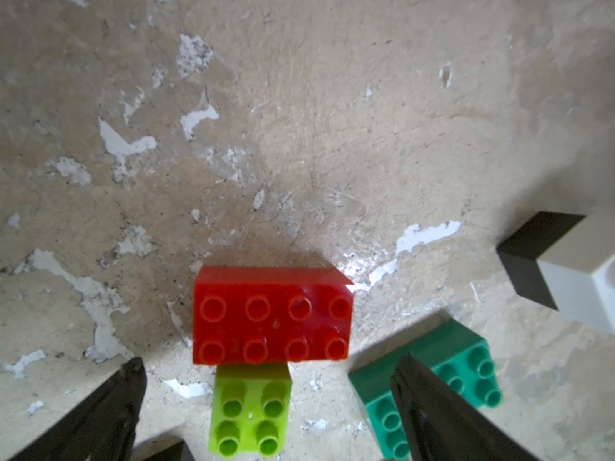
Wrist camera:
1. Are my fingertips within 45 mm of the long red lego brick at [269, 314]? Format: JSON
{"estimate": true}
